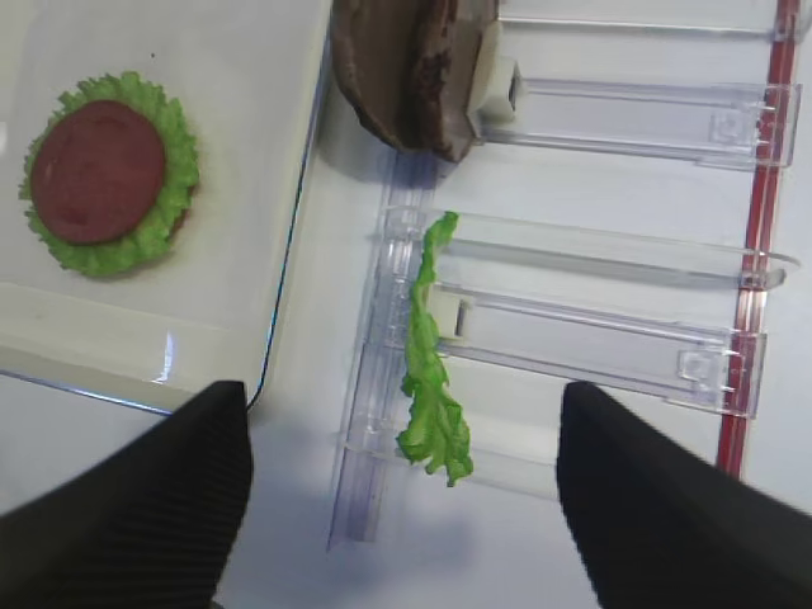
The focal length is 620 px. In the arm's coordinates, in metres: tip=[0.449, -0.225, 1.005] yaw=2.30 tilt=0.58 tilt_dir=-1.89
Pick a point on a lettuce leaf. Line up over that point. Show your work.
Lettuce leaf: at (432, 368)
Going straight down, the gripper lands at: (528, 380)
Gap right in the picture ≈ -0.019 m
Gap up in the picture ≈ 0.007 m
Picture right, in the arm's axes = (cos(yaw), sin(yaw)) = (cos(2.30), sin(2.30)) = (-0.666, 0.746)
Picture up, in the arm's axes = (-sin(yaw), cos(yaw)) = (-0.746, -0.666)
Move = gap right × picture right + gap up × picture up = -0.019 × (-0.666, 0.746) + 0.007 × (-0.746, -0.666) = (0.007, -0.019) m
New position = tip + move = (0.449, -0.225) + (0.007, -0.019) = (0.456, -0.244) m
Distance to move = √(0.007² + (-0.019)²) = 0.02025 m
Lined up before the move (within 0.02 m)? 0.02025 ≥ 0.02, so no
